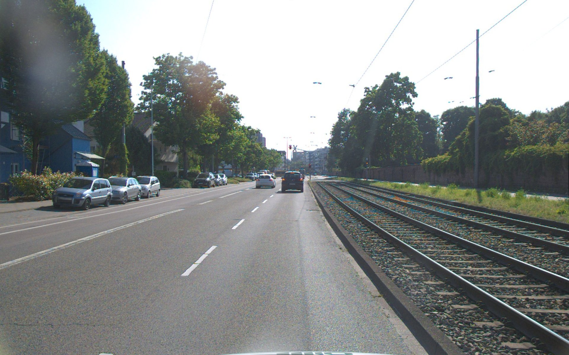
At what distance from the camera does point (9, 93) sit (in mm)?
27388

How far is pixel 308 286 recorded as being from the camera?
668 centimetres

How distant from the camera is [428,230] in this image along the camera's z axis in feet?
43.2

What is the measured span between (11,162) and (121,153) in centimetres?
1040

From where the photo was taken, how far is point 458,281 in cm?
675

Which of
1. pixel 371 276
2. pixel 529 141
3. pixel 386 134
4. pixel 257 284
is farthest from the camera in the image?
pixel 386 134

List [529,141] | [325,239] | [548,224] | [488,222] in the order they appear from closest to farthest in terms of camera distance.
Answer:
[325,239] → [548,224] → [488,222] → [529,141]

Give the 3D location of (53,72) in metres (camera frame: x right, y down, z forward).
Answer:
(-13.46, -5.60, 27.33)

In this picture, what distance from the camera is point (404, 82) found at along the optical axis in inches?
3045

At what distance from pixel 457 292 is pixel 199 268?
13.1 ft

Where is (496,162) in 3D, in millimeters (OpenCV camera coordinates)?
(14792, -796, 34139)

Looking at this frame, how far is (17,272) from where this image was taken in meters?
7.32

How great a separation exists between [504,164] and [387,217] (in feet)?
63.0

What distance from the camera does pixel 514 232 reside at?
12867mm

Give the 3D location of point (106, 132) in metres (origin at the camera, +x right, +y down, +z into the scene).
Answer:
(-15.00, -3.33, 39.23)

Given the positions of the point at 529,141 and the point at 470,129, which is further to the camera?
the point at 470,129

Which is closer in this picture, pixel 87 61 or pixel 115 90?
pixel 87 61

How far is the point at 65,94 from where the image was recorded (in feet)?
92.1

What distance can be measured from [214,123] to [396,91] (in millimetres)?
31260

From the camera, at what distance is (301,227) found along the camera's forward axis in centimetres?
1425

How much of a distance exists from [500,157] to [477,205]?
50.6 feet

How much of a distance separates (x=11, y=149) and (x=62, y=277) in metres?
28.1

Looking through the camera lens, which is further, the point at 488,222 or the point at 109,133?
the point at 109,133
